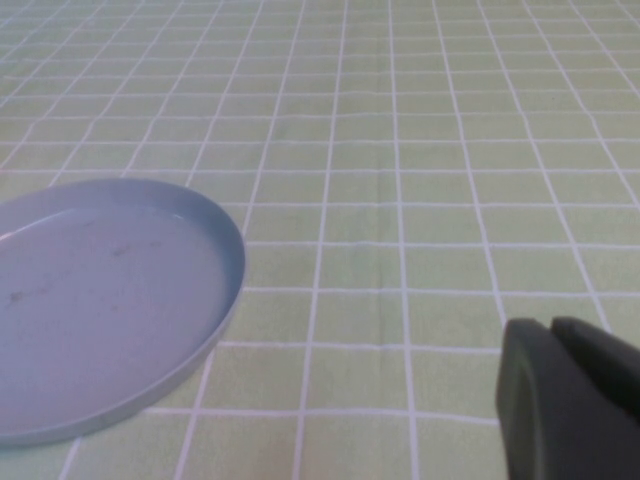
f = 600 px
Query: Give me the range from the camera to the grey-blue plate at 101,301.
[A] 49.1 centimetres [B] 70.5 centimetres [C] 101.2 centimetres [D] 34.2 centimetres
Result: [D] 34.2 centimetres
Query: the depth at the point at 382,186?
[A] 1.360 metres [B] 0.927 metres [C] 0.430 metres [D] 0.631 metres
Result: [C] 0.430 metres
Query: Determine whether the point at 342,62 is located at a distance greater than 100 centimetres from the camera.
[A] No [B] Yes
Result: [A] No
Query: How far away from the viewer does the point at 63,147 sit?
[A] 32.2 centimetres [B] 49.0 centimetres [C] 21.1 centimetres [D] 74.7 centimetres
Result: [B] 49.0 centimetres
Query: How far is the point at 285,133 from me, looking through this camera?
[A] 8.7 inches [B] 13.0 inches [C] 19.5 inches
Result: [C] 19.5 inches
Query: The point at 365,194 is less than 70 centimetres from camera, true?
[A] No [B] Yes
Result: [B] Yes
